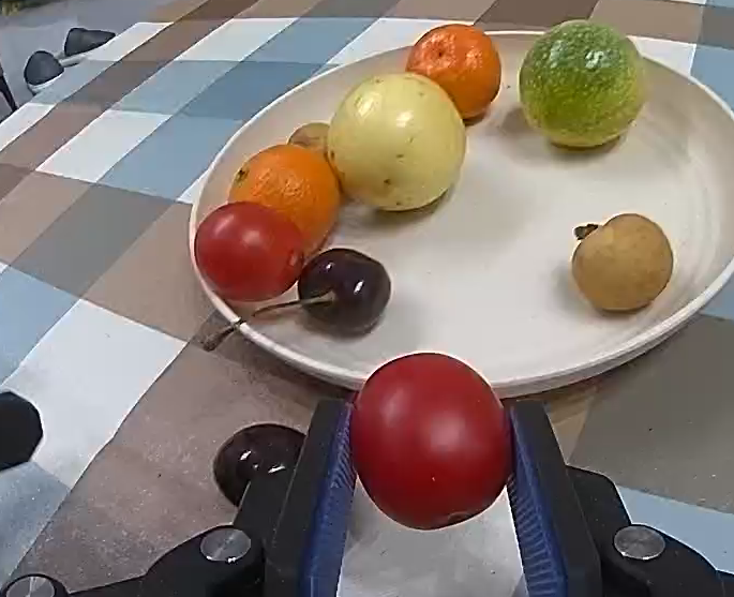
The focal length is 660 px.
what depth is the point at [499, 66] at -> Around 305 millimetres.
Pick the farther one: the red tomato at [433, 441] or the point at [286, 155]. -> The point at [286, 155].
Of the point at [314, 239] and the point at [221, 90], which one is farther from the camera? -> The point at [221, 90].
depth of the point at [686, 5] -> Around 386 millimetres.
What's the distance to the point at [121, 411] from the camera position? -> Around 242 millimetres.
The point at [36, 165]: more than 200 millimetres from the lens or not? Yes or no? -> Yes.
